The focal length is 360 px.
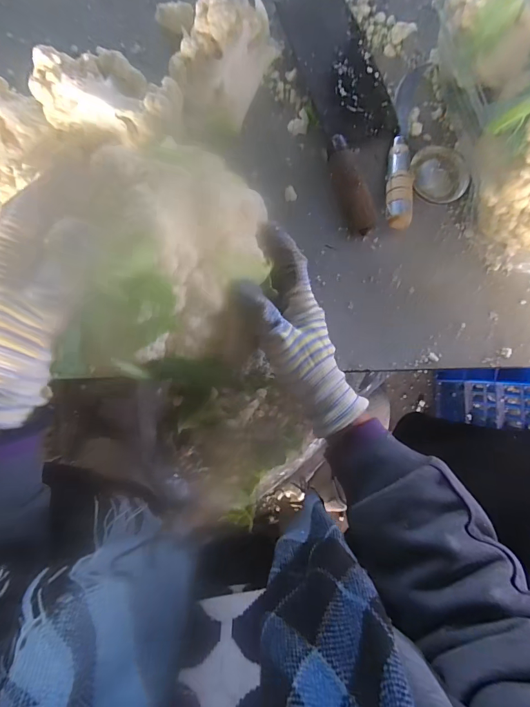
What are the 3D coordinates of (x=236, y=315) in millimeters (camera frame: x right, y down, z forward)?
(-22, -30, 284)

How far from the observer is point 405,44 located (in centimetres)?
40.8

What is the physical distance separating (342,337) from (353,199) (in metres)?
0.14

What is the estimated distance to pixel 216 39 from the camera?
1.141ft

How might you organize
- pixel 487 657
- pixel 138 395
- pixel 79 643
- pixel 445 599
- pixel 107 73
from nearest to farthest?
pixel 79 643 < pixel 487 657 < pixel 445 599 < pixel 107 73 < pixel 138 395

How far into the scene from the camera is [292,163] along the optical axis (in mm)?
398

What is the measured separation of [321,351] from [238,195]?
140 millimetres

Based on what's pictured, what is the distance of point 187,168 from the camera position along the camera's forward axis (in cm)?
26.7

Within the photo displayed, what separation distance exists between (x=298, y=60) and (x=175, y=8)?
136 millimetres

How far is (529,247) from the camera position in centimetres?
36.1

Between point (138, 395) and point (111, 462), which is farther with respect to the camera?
point (111, 462)

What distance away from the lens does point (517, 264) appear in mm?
391

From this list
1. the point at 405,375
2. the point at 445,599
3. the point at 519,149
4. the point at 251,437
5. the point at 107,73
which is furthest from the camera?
the point at 405,375

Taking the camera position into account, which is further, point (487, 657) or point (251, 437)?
point (251, 437)

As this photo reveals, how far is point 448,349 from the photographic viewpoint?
389mm

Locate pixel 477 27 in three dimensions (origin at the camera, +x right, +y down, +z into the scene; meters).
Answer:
(0.183, -0.281, 0.313)

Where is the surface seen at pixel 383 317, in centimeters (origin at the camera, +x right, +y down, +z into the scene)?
(12.7, -3.8, 38.9)

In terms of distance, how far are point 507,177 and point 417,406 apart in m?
0.48

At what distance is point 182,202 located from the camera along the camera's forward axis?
0.839 feet

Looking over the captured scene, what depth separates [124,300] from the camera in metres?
0.24

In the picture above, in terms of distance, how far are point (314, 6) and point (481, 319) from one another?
38.4cm

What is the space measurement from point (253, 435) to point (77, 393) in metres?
0.32
